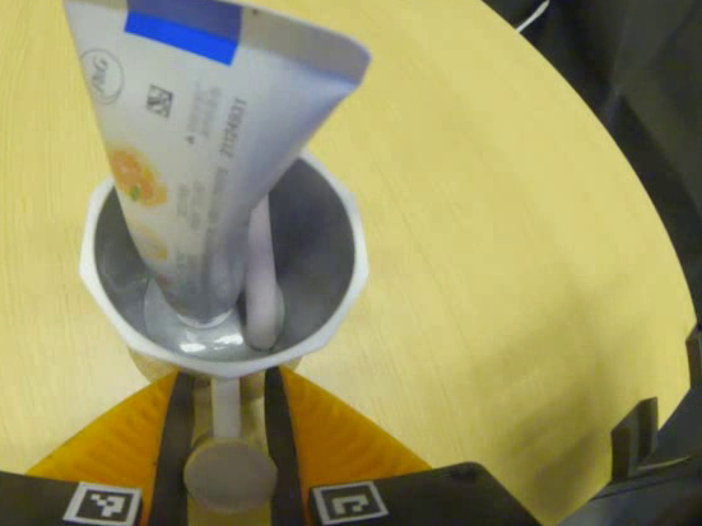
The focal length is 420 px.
Less than 2 inches from the camera: is that where the toothpaste at 199,138 is?
nope
Less than 2.9 inches from the camera: is that where the white cup at 324,257 is?
nope
Less than 25 inches from the camera: is that where the surface at 566,255 is?
yep
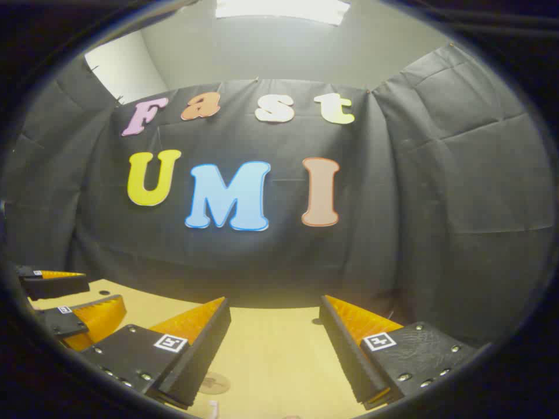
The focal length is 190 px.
Less than 45 inches from the camera: is that where the surface at 431,156 is?
yep
Less than 10 inches from the camera: is that where the surface at 356,149 is?
nope
Less than 40 inches from the camera: is that where the surface at 430,249 is?
yep
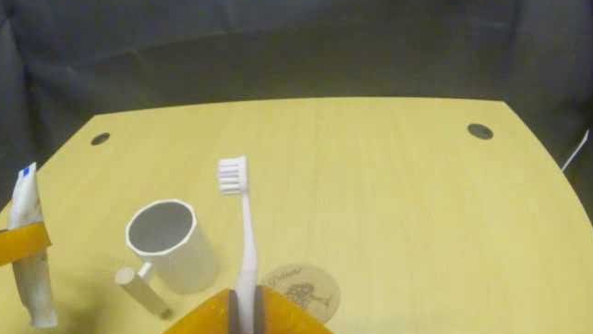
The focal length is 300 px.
Less than 20 inches from the camera: is that where the surface at 131,72 is?
nope
Less than 10 inches from the camera: is that where the toothbrush at 249,264 is?
yep
Less than 58 inches from the camera: is that where the surface at 181,15 is?
yep
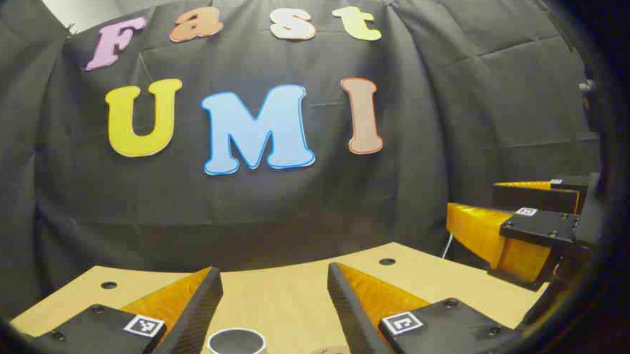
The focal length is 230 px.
Less than 40 inches from the camera: is that where the pale wooden desktop at 275,291 is?
yep
Less than 20 inches from the camera: is that where the surface at 383,189 is?
nope
Less than 10 inches from the camera: is that where the black cloth wall at 261,209 is?
nope
